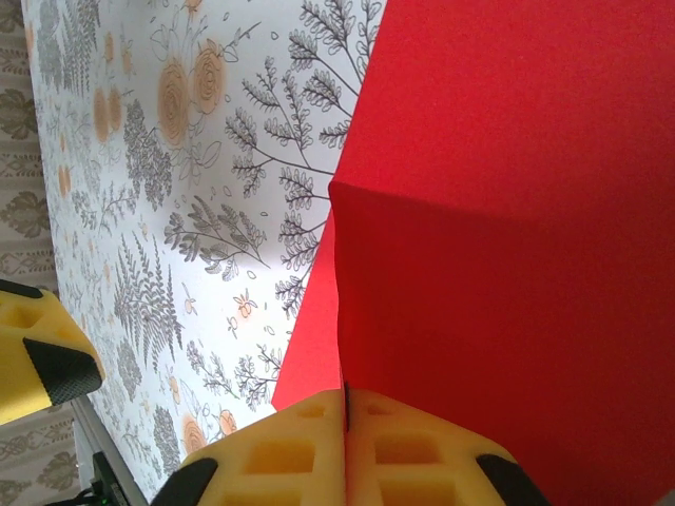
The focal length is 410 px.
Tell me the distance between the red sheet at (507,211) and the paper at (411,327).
0.037 meters
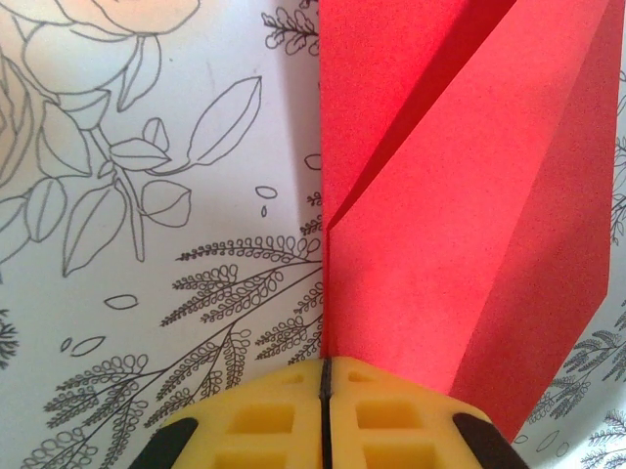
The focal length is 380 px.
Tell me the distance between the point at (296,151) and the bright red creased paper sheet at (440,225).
0.040 meters
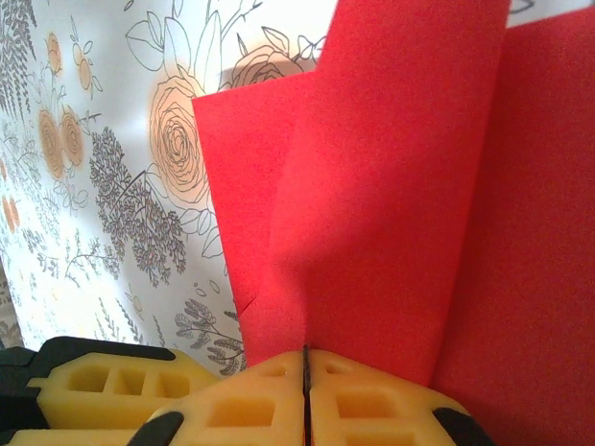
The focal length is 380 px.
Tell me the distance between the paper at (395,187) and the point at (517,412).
0.043 meters
